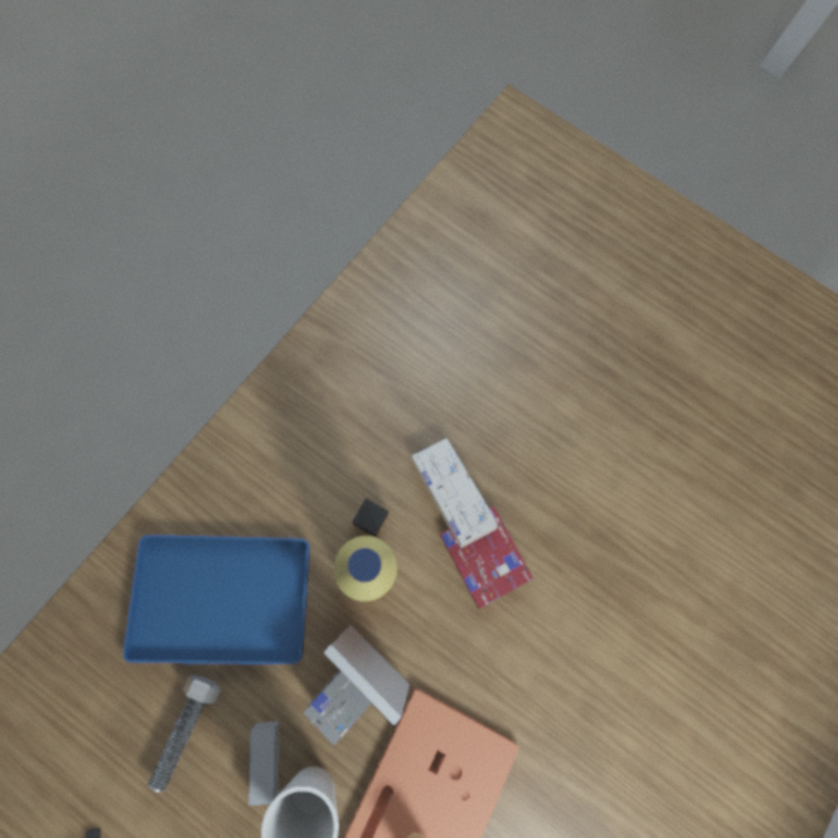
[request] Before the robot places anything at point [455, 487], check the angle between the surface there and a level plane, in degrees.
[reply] 10°.
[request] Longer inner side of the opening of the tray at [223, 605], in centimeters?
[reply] 18 cm.
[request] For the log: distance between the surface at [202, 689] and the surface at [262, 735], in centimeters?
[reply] 8 cm.
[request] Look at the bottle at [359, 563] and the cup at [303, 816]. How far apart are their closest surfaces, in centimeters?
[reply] 16 cm.
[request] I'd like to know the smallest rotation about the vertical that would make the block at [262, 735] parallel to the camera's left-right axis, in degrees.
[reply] 87°.
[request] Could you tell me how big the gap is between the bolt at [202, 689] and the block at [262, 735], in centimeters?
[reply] 5 cm.
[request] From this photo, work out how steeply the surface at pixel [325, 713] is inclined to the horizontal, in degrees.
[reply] 0°.
